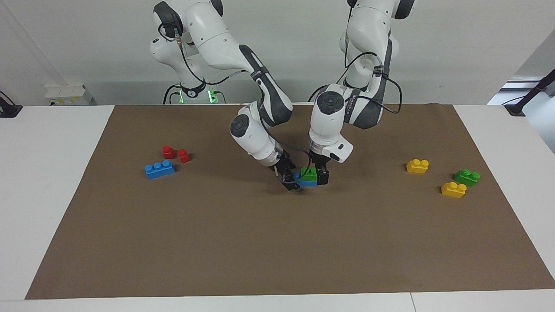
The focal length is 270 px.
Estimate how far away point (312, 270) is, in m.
0.828
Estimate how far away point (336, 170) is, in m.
1.037
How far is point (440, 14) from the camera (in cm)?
157.0
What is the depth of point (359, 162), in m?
1.061
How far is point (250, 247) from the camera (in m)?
0.864
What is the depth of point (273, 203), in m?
0.957
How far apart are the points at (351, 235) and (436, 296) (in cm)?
28.8
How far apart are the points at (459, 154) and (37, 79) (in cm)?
250.8
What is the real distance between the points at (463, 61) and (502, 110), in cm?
75.5
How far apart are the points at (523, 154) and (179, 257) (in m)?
1.406
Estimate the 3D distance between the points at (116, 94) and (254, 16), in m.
1.161
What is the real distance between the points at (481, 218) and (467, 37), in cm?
132.5
